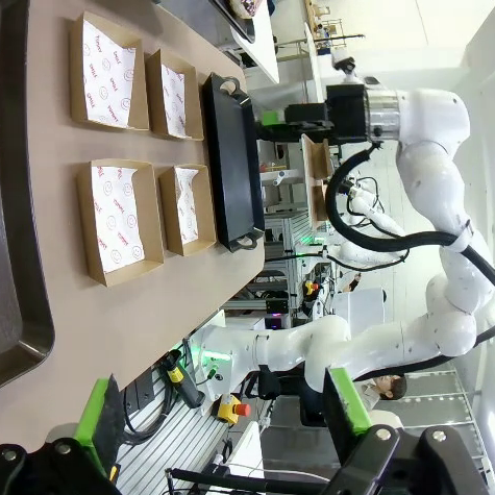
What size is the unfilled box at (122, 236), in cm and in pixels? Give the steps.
True size: about 15.5 cm
Edges: (113, 159), (128, 280)
Size in the image = sqrt((128 - 113)^2 + (280 - 159)^2) = 122 px
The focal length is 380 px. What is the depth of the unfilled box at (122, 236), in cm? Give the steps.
Distance = focal length * true size / size in the image = 380 * 15.5 / 122 = 48.3 cm
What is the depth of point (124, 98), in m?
0.486
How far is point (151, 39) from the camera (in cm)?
56.5
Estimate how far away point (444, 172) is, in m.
0.501
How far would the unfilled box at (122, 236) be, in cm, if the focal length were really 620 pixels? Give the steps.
Distance = focal length * true size / size in the image = 620 * 15.5 / 122 = 78.8 cm
